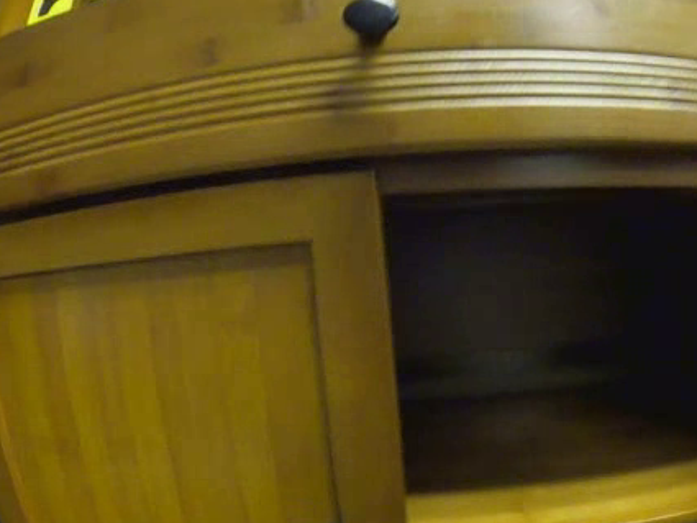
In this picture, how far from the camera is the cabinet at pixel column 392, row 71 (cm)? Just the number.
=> 24.8
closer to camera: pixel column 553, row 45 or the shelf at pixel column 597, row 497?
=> pixel column 553, row 45
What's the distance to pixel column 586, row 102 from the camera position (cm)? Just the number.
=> 23.4
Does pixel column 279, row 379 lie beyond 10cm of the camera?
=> Yes
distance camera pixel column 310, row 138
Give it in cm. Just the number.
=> 25.1
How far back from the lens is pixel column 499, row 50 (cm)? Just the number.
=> 24.2
